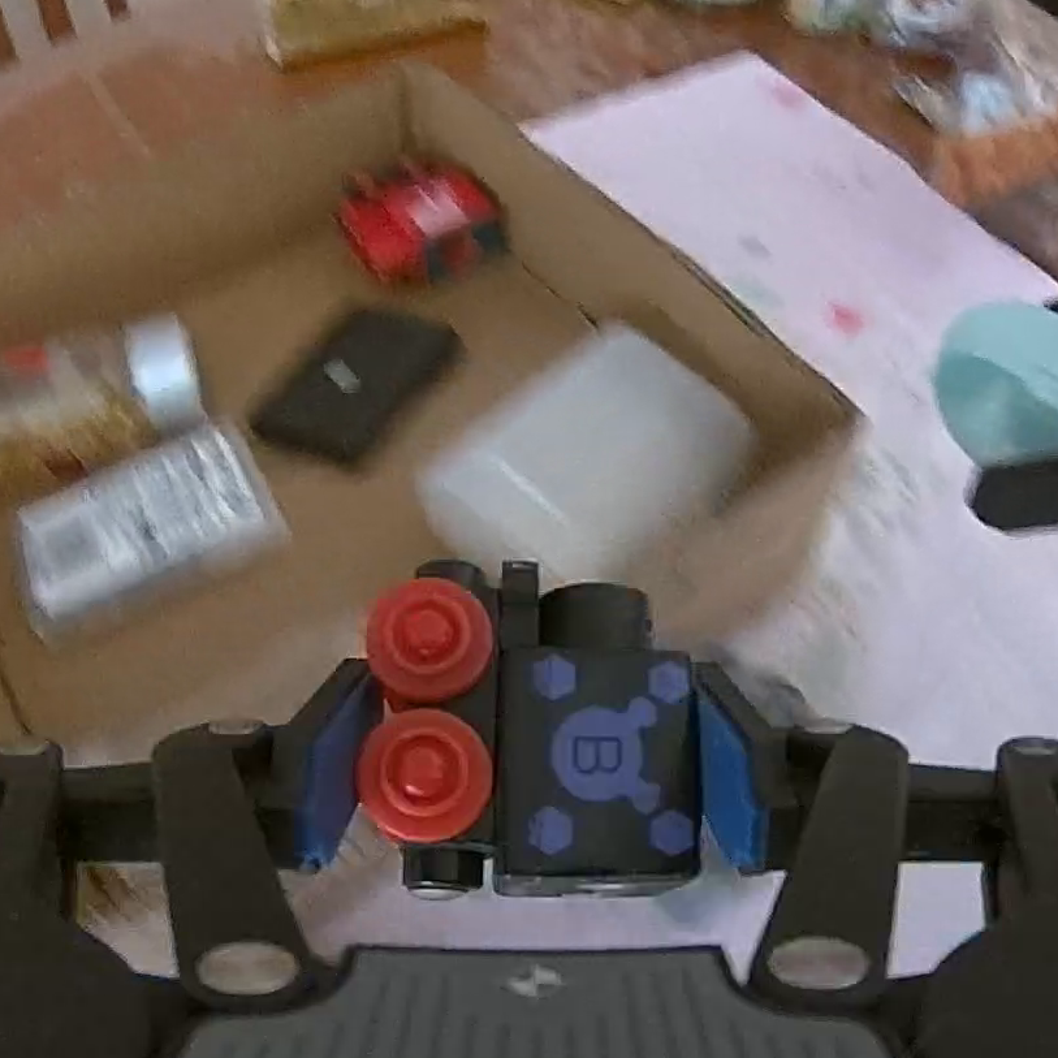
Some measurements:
To approach the foil-wrapped pack from the side away from the blocky black toy seen at x=604, y=751, do I come in from the left or right, in the camera view? Answer: Left.
Sweeping upward from the bottom border of the picture, would the red toy seen at x=422, y=217 be reached before the foil-wrapped pack? Answer: No.
If this photo were rotated 90 degrees clockwise, would the foil-wrapped pack end up nearer the top or bottom? Answer: Top.
Which would survive longer if the image were gradually cropped from the left: the flat black wallet or the blocky black toy seen at x=604, y=751? Answer: The blocky black toy.
Suppose the lens faces north horizontally: is the flat black wallet more to the west or east of the image centre? Answer: West.
